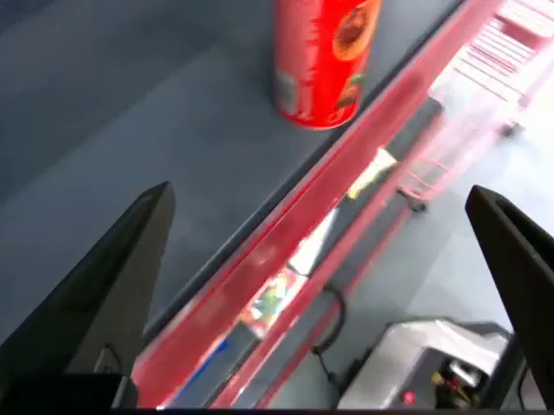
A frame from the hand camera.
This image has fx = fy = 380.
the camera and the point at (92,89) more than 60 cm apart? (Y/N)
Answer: N
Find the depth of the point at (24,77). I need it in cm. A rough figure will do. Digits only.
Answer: 32
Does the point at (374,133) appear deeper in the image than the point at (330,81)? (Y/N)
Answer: Y
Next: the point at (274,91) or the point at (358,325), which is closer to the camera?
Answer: point at (274,91)
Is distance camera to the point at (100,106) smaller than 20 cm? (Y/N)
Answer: N
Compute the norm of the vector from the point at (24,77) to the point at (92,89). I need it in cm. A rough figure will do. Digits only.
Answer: 6
